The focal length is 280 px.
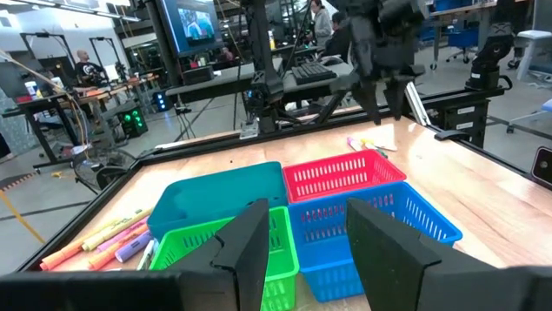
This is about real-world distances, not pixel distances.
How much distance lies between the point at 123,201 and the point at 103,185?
160mm

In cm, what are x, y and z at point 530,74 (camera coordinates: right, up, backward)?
(211.1, 66.9, -229.5)

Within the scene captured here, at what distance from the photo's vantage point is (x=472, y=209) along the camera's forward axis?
0.36 m

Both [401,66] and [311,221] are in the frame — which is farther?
[401,66]

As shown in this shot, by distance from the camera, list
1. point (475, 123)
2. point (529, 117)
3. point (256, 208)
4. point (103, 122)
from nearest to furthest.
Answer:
point (256, 208), point (475, 123), point (529, 117), point (103, 122)

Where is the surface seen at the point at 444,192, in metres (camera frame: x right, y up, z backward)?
(0.244, -0.053, -0.401)

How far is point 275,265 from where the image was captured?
33.5cm

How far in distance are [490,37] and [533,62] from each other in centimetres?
220.4

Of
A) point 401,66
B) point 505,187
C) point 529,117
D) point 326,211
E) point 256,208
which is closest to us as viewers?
point 256,208

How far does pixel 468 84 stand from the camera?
0.78 m

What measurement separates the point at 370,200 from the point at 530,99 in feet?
10.66

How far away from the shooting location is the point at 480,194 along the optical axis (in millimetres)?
381

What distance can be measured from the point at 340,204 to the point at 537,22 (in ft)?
8.67

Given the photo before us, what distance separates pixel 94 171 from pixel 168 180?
7.114 ft

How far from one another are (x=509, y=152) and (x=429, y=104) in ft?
5.39

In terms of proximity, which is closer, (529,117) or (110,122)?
(529,117)

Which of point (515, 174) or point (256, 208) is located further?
point (515, 174)

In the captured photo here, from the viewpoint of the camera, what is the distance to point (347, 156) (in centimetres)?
44.9

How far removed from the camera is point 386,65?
0.51m

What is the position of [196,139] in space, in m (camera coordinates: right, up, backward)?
(-0.239, 0.047, -0.853)

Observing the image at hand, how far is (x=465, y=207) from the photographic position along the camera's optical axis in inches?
14.29

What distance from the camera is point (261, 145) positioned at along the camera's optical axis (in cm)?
73.7

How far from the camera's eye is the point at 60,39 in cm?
361.6
